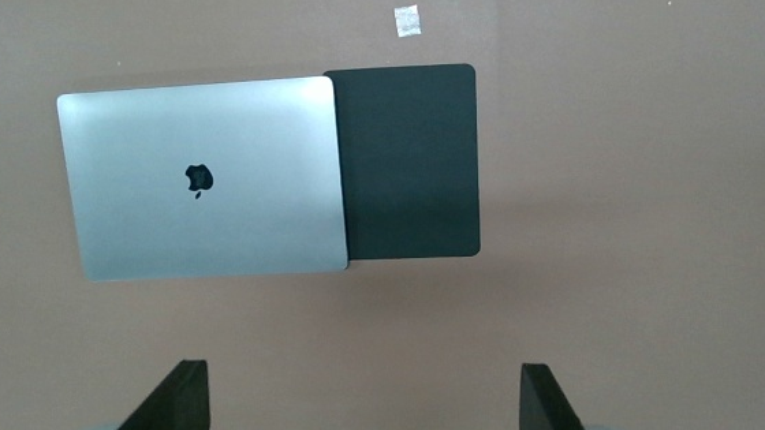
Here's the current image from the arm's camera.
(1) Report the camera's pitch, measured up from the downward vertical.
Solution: 14°.
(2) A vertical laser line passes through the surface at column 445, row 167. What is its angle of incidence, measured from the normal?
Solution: 0°.
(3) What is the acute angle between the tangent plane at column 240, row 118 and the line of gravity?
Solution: 90°.
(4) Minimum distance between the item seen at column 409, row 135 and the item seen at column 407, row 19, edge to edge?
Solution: 30 mm.
